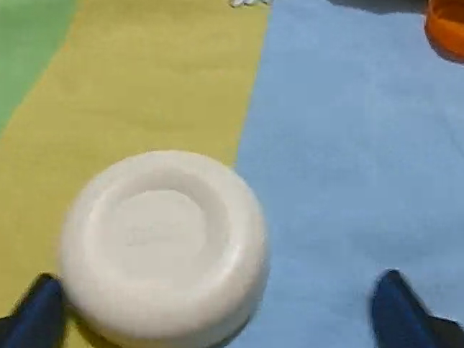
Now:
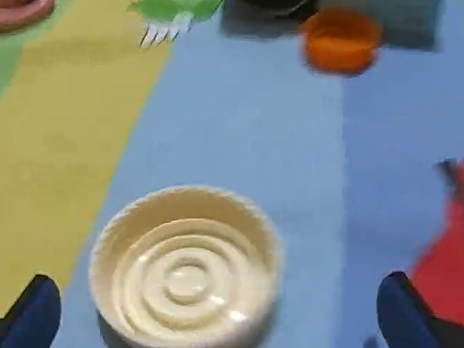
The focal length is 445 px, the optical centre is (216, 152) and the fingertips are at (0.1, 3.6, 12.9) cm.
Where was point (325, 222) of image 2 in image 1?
out of view
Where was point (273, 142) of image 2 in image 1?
[421, 140]
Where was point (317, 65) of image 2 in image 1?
[446, 51]
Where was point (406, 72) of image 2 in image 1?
out of view
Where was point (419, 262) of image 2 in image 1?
out of view
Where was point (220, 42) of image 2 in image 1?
[328, 10]
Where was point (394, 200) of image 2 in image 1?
out of view
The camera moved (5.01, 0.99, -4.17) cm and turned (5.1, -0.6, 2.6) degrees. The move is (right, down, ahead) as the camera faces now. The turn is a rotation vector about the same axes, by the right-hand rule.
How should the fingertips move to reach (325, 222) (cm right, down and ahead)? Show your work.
Same point in image 1: out of view, so can't triangulate
Depth ≈ 15.5 cm
Right of the camera = (x - centre x) * depth / focal length = (325 - 216) * 15.5 / 445 = 3.8 cm
Down from the camera = (y - centre y) * depth / focal length = (222 - 152) * 15.5 / 445 = 2.4 cm
From the fingertips = (right, down, depth) - fingertips = (3.8, 2.4, 15.5) - (0.1, 3.6, 12.9) = (3.7, -1.2, 2.6) cm
Between the fingers? no
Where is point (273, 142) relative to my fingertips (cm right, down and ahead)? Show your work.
Same point in image 1: (421, 140)
Lens distortion: too large to triangulate
Depth ≈ 18.6 cm
Right of the camera = (x - centre x) * depth / focal length = (273 - 216) * 18.6 / 445 = 2.4 cm
Down from the camera = (y - centre y) * depth / focal length = (142 - 152) * 18.6 / 445 = -0.4 cm
From the fingertips = (right, down, depth) - fingertips = (2.4, -0.4, 18.6) - (0.1, 3.6, 12.9) = (2.3, -4.0, 5.7) cm
Between the fingers? no
